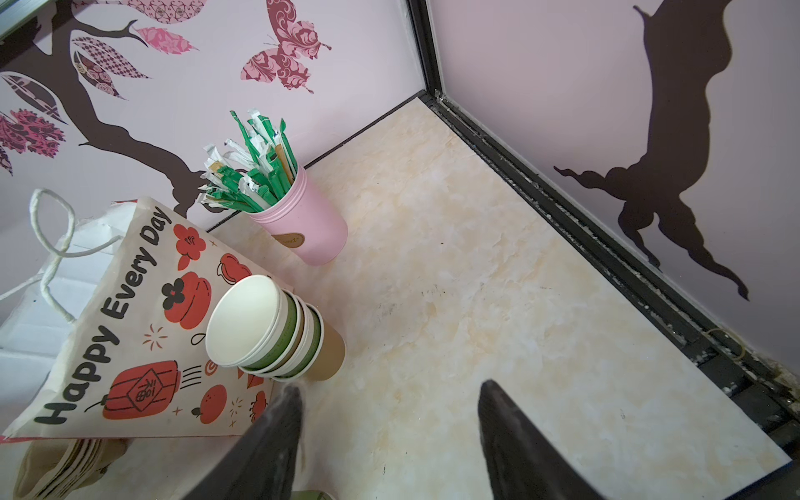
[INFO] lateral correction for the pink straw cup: Left: 13 cm.
